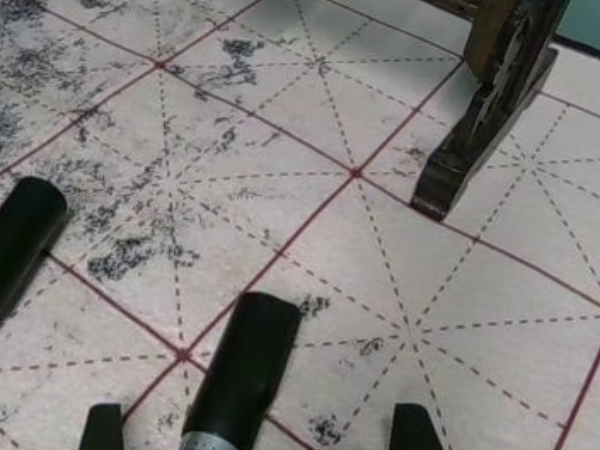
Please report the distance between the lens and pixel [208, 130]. 25.9 centimeters
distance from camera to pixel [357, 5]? 33.4 centimeters
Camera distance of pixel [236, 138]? 25.8 centimeters
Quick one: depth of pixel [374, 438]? 18.7 centimeters
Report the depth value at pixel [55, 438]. 17.4 centimeters
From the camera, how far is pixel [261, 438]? 18.3 centimeters
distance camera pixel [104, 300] 20.4 centimeters
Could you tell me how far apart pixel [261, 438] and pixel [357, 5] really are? 22.7 centimeters
